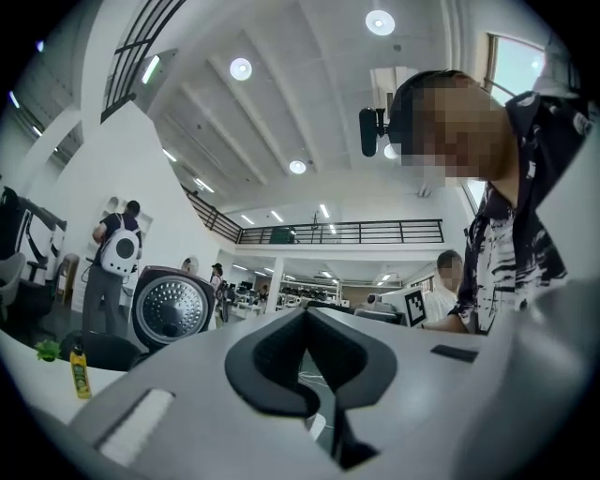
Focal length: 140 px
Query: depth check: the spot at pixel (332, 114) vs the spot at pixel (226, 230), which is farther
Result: spot at pixel (226, 230)
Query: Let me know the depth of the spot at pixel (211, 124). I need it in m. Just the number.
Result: 4.1
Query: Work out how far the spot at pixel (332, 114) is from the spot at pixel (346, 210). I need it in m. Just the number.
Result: 3.4
